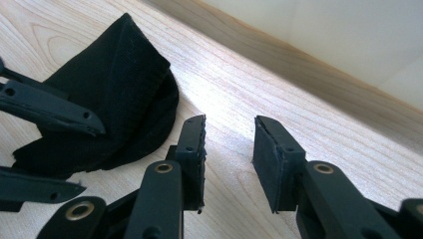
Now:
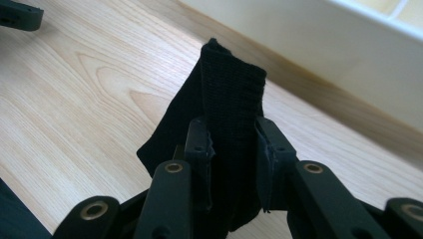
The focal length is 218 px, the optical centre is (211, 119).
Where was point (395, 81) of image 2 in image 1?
[338, 16]
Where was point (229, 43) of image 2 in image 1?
[184, 9]
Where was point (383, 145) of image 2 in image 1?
[343, 110]
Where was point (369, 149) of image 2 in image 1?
[327, 114]
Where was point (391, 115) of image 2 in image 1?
[351, 74]
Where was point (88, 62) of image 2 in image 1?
[41, 32]
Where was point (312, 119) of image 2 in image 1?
[265, 83]
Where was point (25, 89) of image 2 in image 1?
out of view
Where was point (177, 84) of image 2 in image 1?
hidden
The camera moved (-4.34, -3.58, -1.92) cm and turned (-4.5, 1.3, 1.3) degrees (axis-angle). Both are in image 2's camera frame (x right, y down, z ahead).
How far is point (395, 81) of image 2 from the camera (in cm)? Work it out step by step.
In image 1: (338, 16)
Lens distortion: small
Without the rotation = (338, 16) rotated by (4.5, -1.3, -1.3) degrees = (334, -7)
Disparity in y = -7 - 81 = -88 px
Pixels from centre = -7 - 119 = -126 px
Depth = (focal length * move down - pixels from centre * move ahead) / disparity = (218 * (-3.58) - (-126) * (-1.92)) / (-88) = (-780.44 - 241.92) / (-88) = -1022.36 / (-88) = 11.6 cm
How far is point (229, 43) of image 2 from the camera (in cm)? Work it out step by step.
In image 1: (184, 9)
Lens distortion: small
Without the rotation = (184, 9) rotated by (4.5, -1.3, -1.3) degrees = (175, -13)
Disparity in y = -13 - 43 = -56 px
Pixels from centre = -13 - 119 = -132 px
Depth = (focal length * move down - pixels from centre * move ahead) / disparity = (218 * (-3.58) - (-132) * (-1.92)) / (-56) = (-780.44 - 253.44) / (-56) = -1033.88 / (-56) = 18.5 cm
